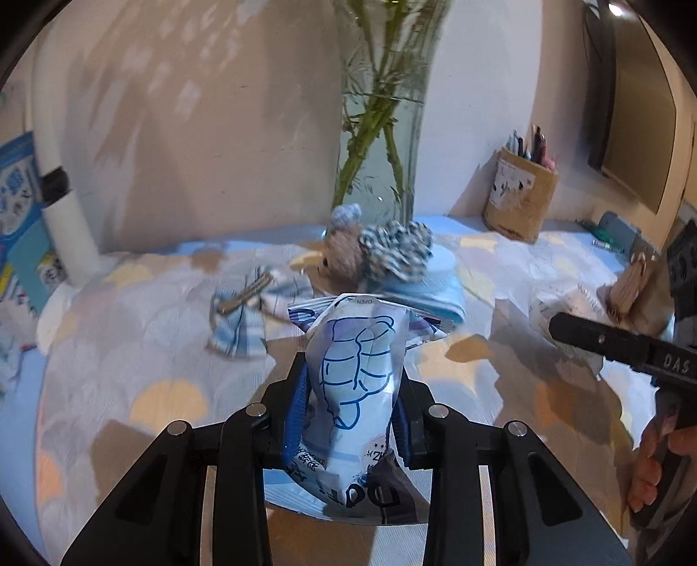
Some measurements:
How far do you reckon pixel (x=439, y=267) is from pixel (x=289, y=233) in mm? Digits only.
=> 188
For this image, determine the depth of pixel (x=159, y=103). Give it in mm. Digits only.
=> 169
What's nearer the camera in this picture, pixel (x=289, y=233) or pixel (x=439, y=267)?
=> pixel (x=439, y=267)
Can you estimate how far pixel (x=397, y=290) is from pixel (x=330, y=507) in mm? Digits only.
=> 124
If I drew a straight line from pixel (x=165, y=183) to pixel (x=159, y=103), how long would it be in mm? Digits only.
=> 93
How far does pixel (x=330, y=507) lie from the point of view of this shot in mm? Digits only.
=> 76
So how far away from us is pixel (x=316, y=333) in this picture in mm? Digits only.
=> 118
